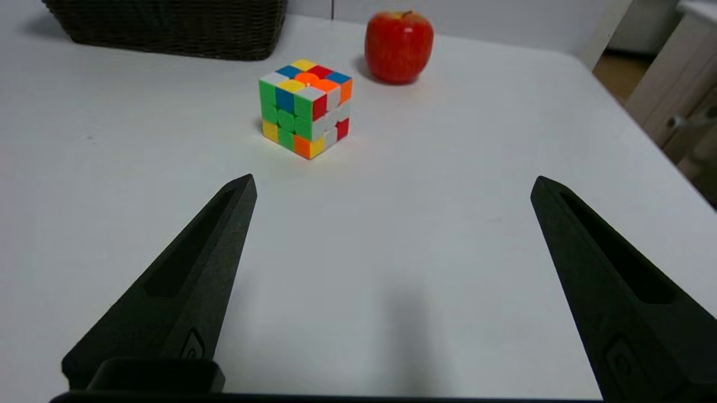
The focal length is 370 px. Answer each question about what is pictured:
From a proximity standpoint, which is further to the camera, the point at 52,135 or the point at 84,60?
the point at 84,60

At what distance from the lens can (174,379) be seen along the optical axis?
0.060m

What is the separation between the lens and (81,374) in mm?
62

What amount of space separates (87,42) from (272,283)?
1.388ft

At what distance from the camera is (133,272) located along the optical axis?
219mm

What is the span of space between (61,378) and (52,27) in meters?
0.493

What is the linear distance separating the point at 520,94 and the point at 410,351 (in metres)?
0.390

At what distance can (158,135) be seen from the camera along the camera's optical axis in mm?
322

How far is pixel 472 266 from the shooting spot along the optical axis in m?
0.253

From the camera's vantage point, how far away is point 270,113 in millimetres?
312

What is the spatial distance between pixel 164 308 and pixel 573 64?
2.219ft

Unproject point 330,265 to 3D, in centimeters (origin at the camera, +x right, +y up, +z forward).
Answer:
(-2.0, -3.9, 24.0)

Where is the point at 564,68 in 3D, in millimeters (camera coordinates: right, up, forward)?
(314, 214, 559)

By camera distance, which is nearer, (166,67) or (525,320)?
(525,320)

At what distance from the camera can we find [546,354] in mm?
211

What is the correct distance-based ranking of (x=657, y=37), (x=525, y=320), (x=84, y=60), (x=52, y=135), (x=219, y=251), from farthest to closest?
1. (x=657, y=37)
2. (x=84, y=60)
3. (x=52, y=135)
4. (x=525, y=320)
5. (x=219, y=251)

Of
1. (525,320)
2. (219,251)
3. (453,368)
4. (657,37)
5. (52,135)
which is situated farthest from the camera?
(657,37)

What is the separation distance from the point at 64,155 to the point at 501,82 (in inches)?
19.17

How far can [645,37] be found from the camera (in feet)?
11.140

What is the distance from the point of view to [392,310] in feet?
0.725

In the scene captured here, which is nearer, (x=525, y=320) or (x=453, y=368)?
(x=453, y=368)

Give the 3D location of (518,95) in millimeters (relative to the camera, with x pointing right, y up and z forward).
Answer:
(201, 142, 465)

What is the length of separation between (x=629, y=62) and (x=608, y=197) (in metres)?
4.153
